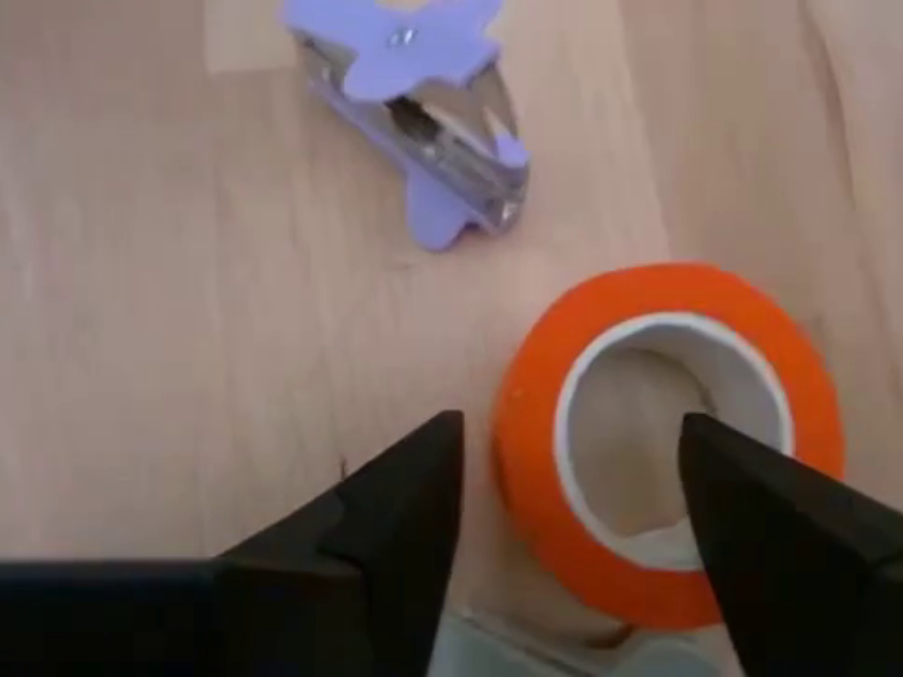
[request] Tell me how much farther the gripper must advance to line up with the purple staple remover near column 401, row 64. A rough figure will do.
[reply] 7 millimeters
[request] so is the purple staple remover near column 401, row 64 left of the tool tip or what
[a] No
[b] Yes
[reply] b
[request] Tell me the sideways distance I'd have to cover to line up with the orange tape roll near column 681, row 311. A rough figure will do.
[reply] 18 millimeters right
[request] I need the approach-axis distance from the fingertips to the orange tape roll near column 681, row 311. A rough figure will do.
[reply] 6 millimeters
[request] Give the up/down error between the gripper's forward axis and the purple staple remover near column 401, row 64, measured in the wrist camera view.
[a] 62 millimeters up
[b] 62 millimeters down
[reply] a
